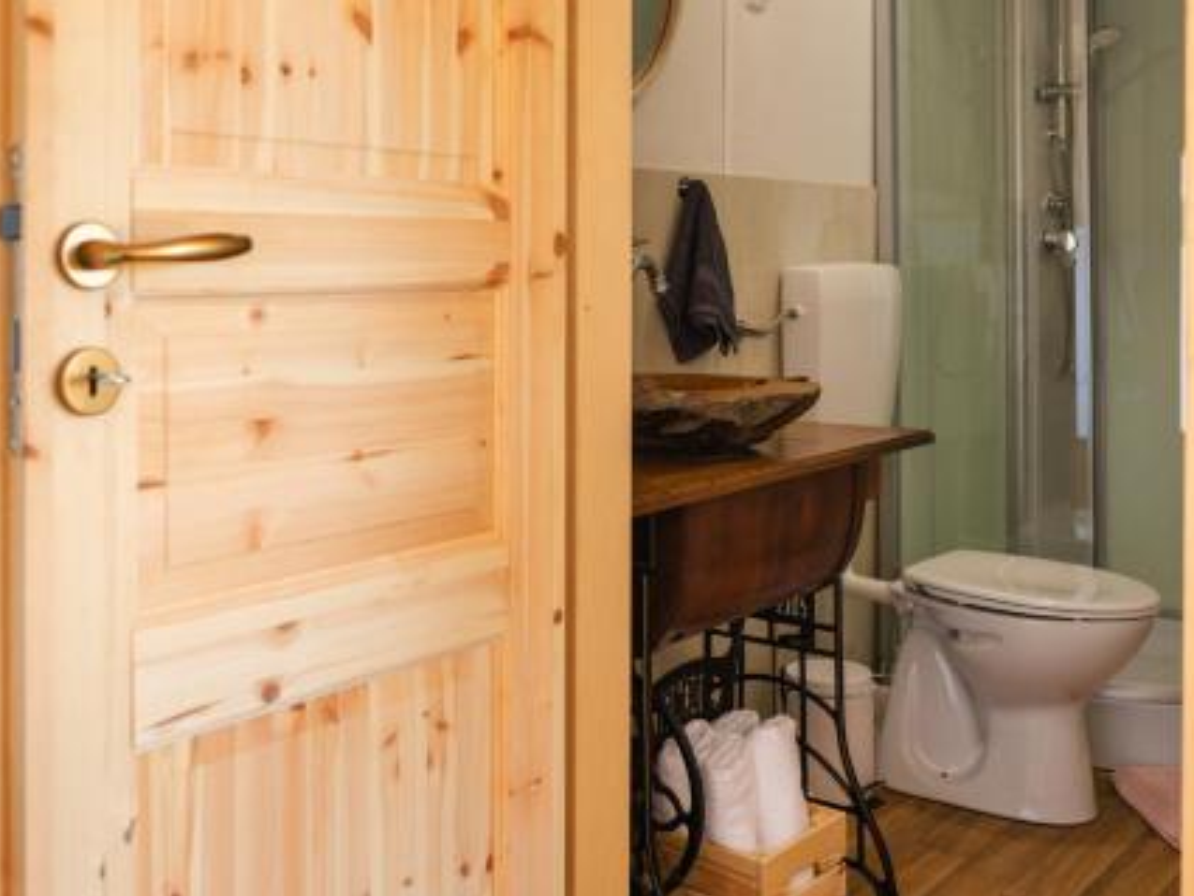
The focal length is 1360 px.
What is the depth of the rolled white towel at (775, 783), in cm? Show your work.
Opposite edges: (773, 716), (784, 847)
Actual size ≈ 21.2 cm
Size in the image = √((784 − 773)² + (847 − 716)²) = 131 px
Depth = focal length × actual size / size in the image = 1360 × 21.2 / 131 = 220.1 cm
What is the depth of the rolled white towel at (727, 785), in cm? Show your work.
Opposite edges: (735, 719), (739, 852)
Actual size ≈ 21.2 cm
Size in the image = √((739 − 735)² + (852 − 719)²) = 133 px
Depth = focal length × actual size / size in the image = 1360 × 21.2 / 133 = 216.8 cm
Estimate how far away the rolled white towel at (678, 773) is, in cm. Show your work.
Opposite edges: (691, 720), (666, 822)
Actual size ≈ 16.9 cm
Size in the image = √((691 − 666)² + (822 − 720)²) = 105 px
Depth = focal length × actual size / size in the image = 1360 × 16.9 / 105 = 218.9 cm
